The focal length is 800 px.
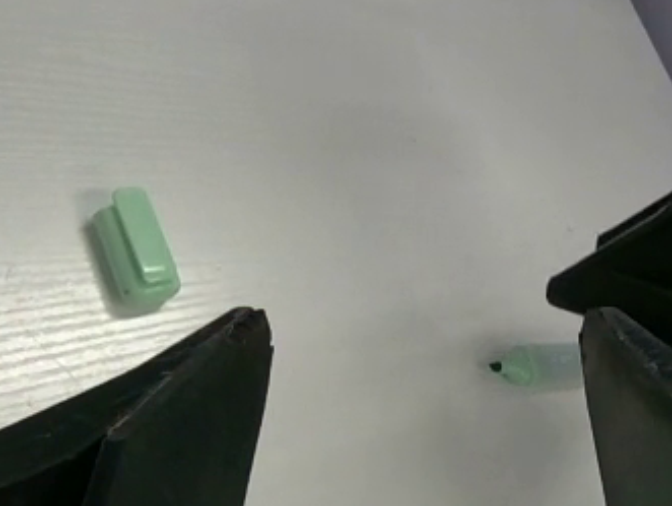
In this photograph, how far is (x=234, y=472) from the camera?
133mm

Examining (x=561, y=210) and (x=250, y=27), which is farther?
(x=561, y=210)

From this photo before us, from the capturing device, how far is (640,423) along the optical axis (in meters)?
0.101

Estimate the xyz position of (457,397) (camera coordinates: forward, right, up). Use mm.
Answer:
(403, 62, -73)

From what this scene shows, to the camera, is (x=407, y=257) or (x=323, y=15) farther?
(x=323, y=15)

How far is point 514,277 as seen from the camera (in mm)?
473

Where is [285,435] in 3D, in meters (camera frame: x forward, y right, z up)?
(0.336, -0.020, -0.075)

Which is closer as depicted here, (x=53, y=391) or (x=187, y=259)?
(x=53, y=391)

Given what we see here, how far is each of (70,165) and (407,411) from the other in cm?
18.3

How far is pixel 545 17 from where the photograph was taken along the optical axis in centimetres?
65.4

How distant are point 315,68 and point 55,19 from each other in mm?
140

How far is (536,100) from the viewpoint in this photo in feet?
1.906

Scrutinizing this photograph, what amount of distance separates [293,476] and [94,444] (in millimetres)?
251

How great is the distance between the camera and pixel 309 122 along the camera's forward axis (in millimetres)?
425

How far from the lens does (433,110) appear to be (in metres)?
0.497

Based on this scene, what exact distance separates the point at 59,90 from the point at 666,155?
53.3cm

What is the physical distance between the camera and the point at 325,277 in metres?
0.386

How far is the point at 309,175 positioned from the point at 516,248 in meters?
0.153

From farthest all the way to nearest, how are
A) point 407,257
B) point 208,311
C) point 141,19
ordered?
point 407,257
point 141,19
point 208,311

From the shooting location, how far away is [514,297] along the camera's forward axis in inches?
18.29

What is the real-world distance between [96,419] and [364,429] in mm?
274

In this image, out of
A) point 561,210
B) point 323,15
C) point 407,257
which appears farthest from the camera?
point 561,210

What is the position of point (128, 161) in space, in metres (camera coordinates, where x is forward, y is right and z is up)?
(0.349, -0.086, 0.039)
